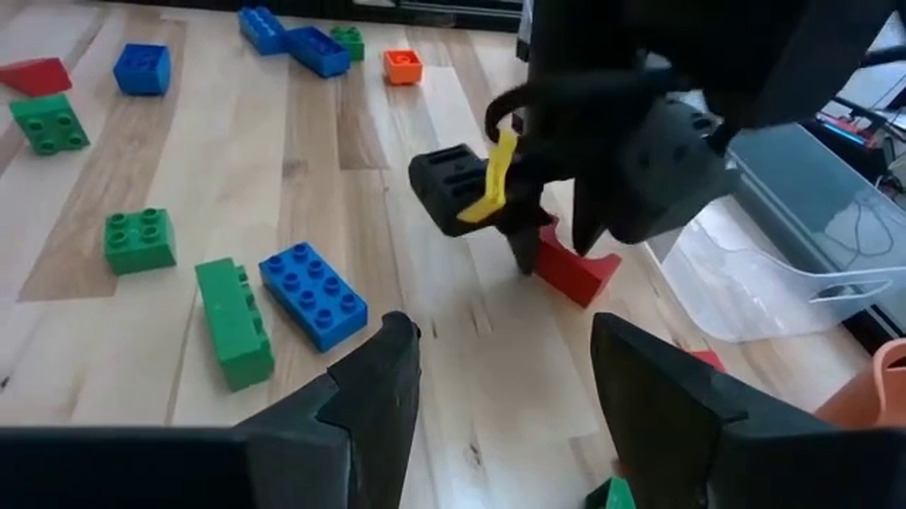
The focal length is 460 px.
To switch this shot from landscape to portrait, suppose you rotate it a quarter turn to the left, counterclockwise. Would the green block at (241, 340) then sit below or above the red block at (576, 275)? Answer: Below.
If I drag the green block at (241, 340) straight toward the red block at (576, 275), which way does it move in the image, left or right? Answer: Right.
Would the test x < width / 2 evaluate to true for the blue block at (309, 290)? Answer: Yes.
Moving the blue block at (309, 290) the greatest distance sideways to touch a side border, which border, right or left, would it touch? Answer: Right.
